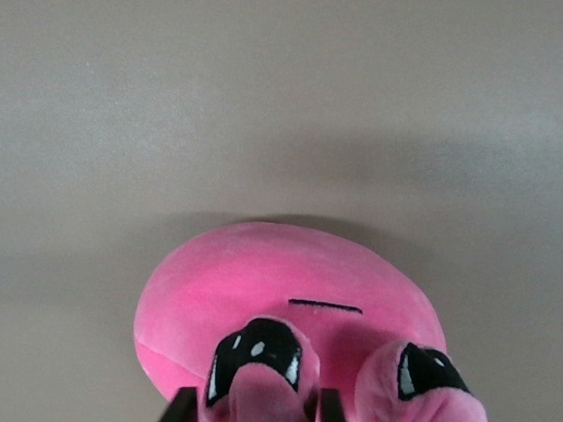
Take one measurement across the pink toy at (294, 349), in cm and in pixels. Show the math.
Actual size ≈ 16.4 cm
Edges: (143, 367), (442, 333)
Apparent size = √((442 - 143)² + (367 - 333)²) = 301 px
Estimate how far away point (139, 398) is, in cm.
34.5
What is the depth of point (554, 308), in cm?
33.5
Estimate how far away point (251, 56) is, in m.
0.275
